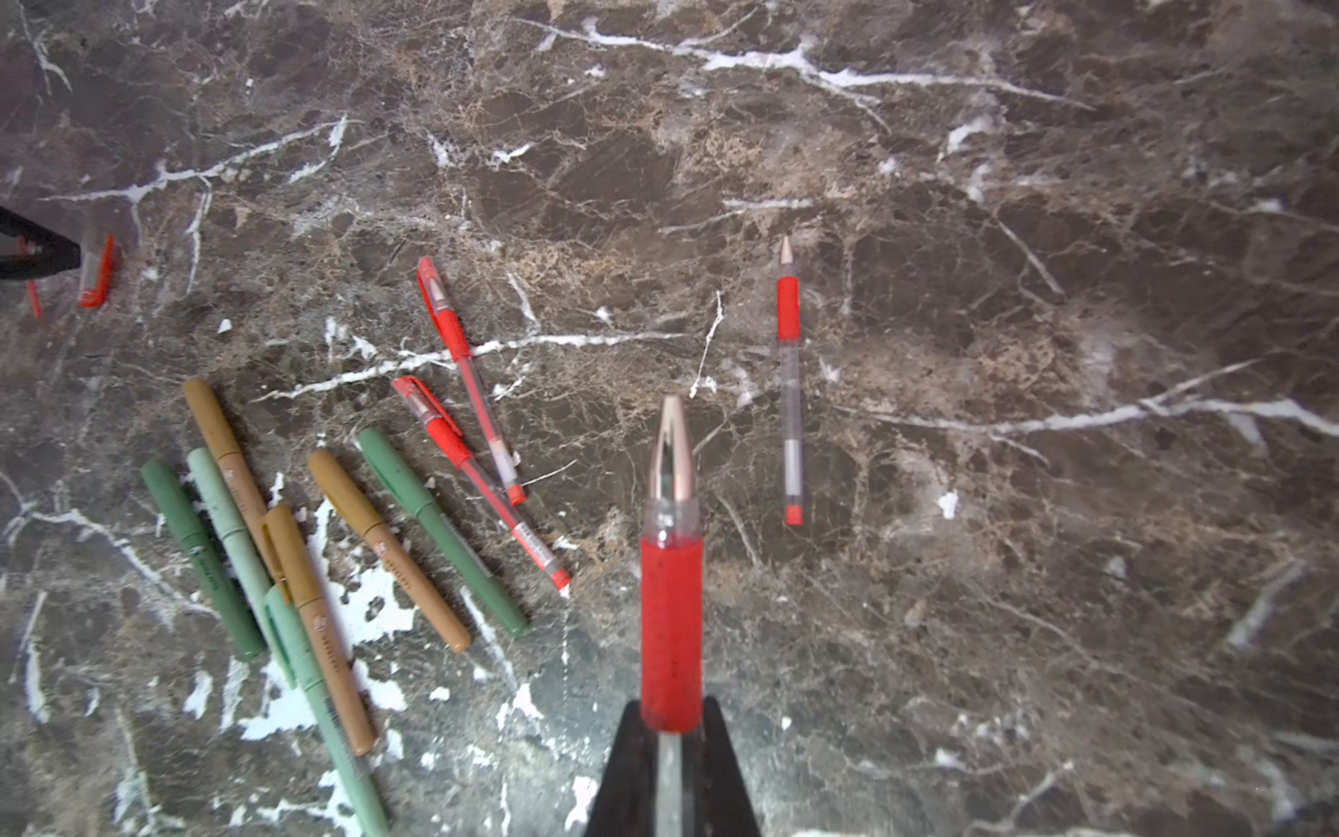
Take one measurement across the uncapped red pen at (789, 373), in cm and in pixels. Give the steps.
True span ≈ 13.5 cm
Edge pixels: (786, 236), (794, 525)
Apparent span = √((794 − 786)² + (525 − 236)²) = 289 px
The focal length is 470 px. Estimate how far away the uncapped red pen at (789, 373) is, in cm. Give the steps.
Distance from the camera = focal length × true span / apparent span = 470 × 13.5 / 289 = 22.0 cm
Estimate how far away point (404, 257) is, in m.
0.293
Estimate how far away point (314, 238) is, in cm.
30.9
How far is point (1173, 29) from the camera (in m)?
0.226
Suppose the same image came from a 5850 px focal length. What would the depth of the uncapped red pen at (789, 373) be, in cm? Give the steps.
Distance from the camera = focal length × true span / apparent span = 5850 × 13.5 / 289 = 273.3 cm
